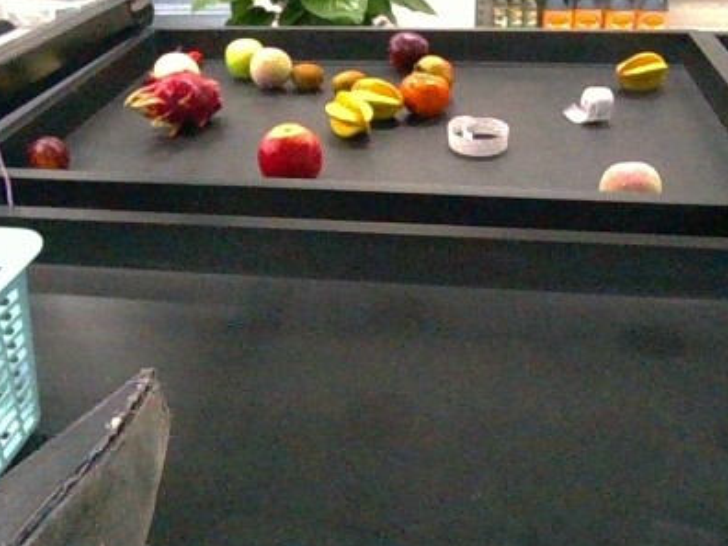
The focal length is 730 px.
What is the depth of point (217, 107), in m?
1.275
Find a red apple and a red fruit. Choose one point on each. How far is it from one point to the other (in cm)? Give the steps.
Red apple: at (289, 149), depth: about 105.0 cm
Red fruit: at (179, 100), depth: about 121.1 cm
Offset in the image plane: about 22.8 cm
Depth offset = 121.1 - 105.0 = 16.1 cm
Total distance = sqrt(offset in the image plane^2 + depth offset^2) = sqrt(22.8^2 + 16.1^2) = 27.9 cm
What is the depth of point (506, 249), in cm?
82.2
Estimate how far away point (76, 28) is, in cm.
136.9
